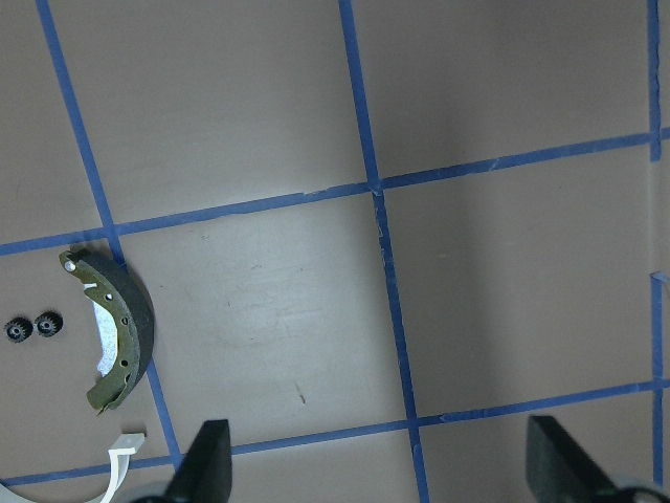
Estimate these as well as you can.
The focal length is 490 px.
the gear at (19,329) L/R:
left
axial distance tip to the gear at (19,329):
280 millimetres
